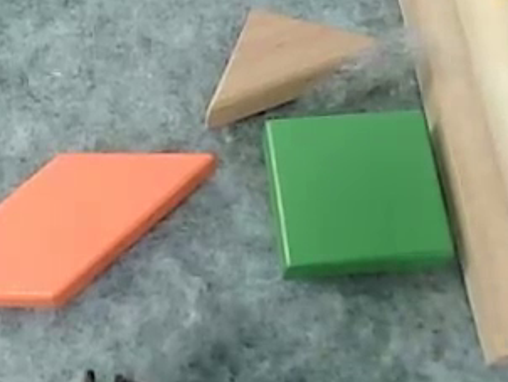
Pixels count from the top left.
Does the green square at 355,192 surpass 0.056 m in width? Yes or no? No
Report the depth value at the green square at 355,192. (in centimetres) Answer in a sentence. The camera sees the green square at 355,192 at a depth of 15.4 cm.
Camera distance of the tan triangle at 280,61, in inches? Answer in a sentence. The tan triangle at 280,61 is at a depth of 6.8 in.
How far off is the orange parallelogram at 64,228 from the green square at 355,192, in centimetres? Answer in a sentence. The real-world distance between the green square at 355,192 and the orange parallelogram at 64,228 is approximately 6.0 cm.
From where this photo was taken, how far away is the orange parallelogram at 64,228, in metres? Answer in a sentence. From the lens, the orange parallelogram at 64,228 is about 0.158 m away.
